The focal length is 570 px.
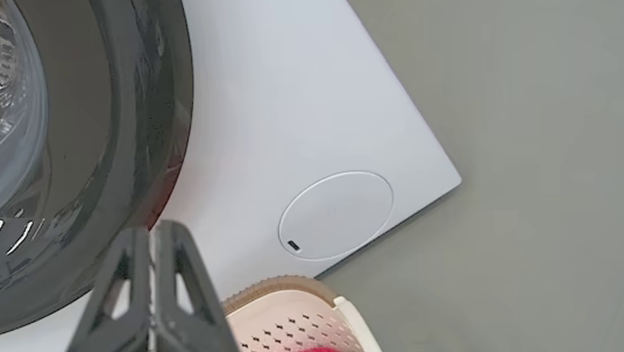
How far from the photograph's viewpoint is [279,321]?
0.478 m

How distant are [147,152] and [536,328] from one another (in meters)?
0.343

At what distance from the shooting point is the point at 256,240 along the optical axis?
1.758 feet

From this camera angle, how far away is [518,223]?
57.8 cm

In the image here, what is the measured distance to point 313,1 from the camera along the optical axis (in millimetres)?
402

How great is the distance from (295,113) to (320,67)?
0.041m

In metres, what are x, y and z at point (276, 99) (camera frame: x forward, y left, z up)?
(0.442, 0.027, 0.058)

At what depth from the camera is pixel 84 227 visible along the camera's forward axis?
412mm

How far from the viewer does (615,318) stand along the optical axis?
19.59 inches

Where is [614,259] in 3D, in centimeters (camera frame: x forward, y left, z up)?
(52.2, -22.7, -6.5)

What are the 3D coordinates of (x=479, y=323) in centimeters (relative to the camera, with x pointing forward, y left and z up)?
(54.3, -13.7, -12.6)

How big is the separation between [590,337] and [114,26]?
1.372 ft

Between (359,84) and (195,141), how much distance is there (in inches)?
5.11

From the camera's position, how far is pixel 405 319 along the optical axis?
576 millimetres

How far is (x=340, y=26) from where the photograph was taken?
16.58 inches

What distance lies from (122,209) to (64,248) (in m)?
0.059

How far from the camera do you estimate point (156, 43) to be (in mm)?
347
